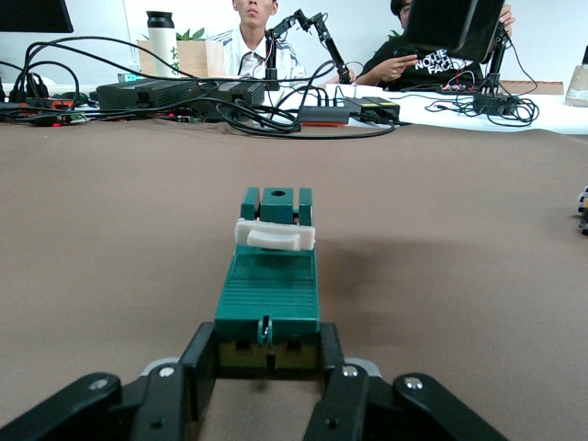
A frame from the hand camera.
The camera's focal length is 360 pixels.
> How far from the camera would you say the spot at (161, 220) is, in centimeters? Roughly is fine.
29 cm.
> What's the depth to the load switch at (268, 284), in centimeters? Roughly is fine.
16 cm.
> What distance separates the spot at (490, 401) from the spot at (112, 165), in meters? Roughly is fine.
0.42 m.
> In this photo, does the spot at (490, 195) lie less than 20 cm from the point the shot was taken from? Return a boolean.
False
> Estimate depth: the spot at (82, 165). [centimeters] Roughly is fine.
41 cm.
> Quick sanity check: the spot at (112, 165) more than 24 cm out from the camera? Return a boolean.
True
